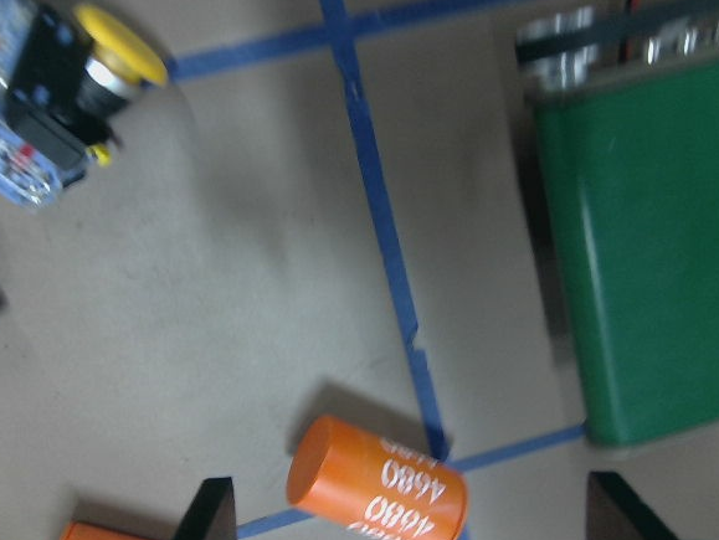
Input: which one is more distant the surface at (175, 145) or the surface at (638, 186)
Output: The surface at (175, 145)
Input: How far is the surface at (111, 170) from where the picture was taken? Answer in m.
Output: 0.253 meters
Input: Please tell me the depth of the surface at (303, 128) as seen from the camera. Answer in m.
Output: 0.258 meters
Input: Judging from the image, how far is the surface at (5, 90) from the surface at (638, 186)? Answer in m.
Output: 0.221 meters
